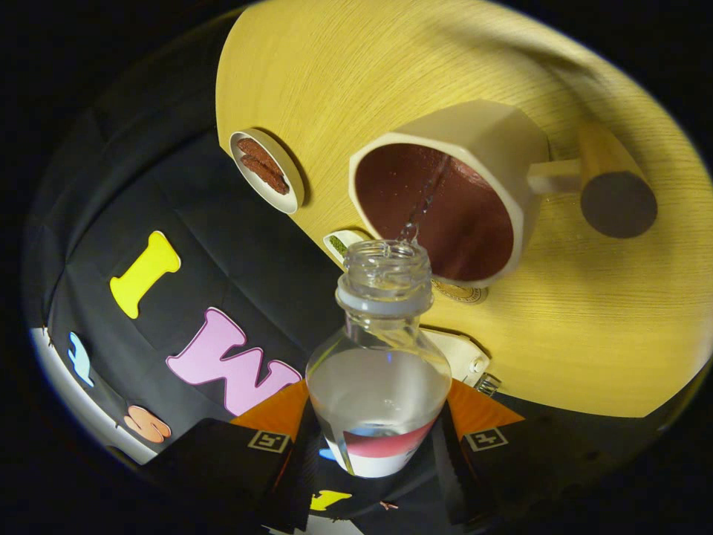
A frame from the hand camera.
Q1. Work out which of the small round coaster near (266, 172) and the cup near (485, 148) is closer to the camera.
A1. cup

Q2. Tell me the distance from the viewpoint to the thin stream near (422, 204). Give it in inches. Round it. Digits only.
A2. 5

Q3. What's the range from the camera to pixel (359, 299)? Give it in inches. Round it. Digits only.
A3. 3

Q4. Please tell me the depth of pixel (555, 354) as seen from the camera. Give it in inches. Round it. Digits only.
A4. 10

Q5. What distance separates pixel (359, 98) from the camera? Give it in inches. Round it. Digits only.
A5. 7

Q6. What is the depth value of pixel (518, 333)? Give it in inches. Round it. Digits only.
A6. 11

